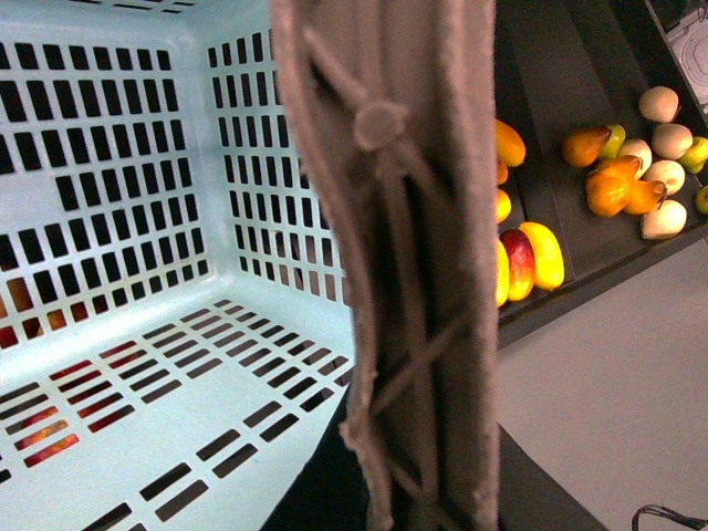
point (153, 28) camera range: 282mm.
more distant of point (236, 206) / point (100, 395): Point (236, 206).
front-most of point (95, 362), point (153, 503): Point (153, 503).
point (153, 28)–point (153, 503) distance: 279mm.
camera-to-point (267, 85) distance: 271mm.
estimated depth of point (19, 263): 264mm.
